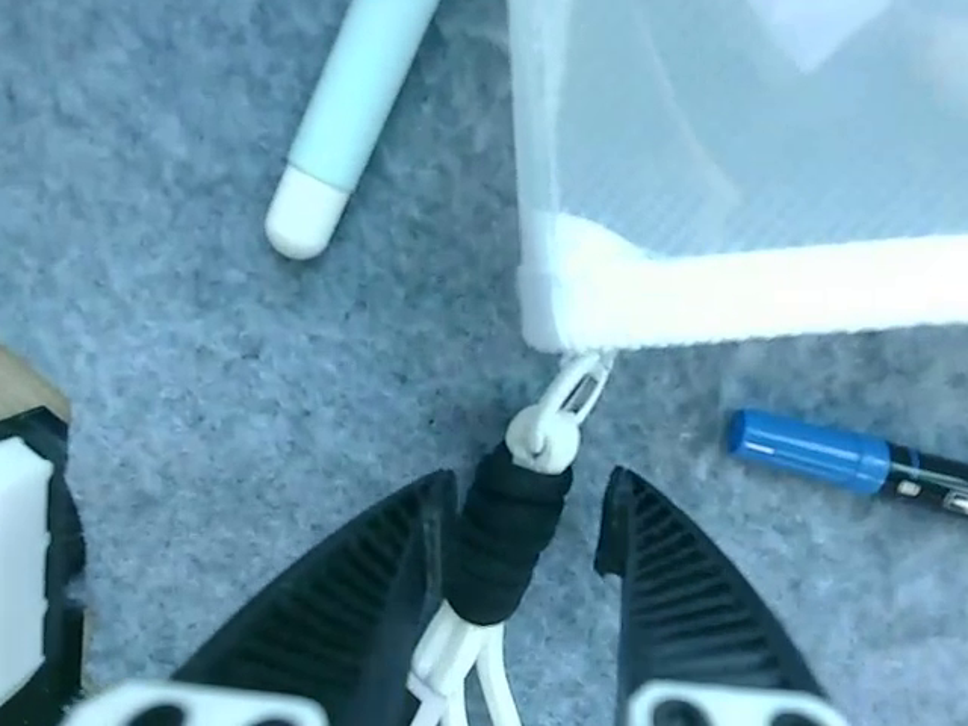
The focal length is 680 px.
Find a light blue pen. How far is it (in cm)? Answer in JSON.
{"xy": [356, 106], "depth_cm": 11.3}
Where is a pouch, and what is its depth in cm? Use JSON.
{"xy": [726, 195], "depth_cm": 11.9}
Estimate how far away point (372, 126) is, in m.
0.12
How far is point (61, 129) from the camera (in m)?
0.13
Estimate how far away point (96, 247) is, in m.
0.13
